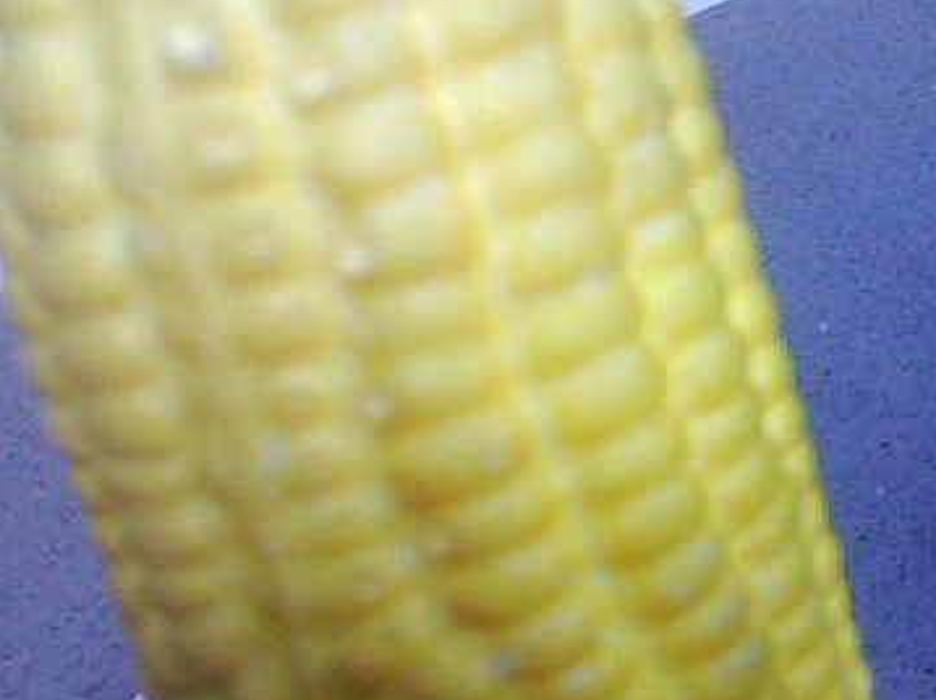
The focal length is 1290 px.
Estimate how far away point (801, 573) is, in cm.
8.5
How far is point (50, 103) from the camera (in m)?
0.07
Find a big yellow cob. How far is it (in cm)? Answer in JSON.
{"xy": [383, 283], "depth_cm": 6.9}
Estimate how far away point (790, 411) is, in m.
0.09
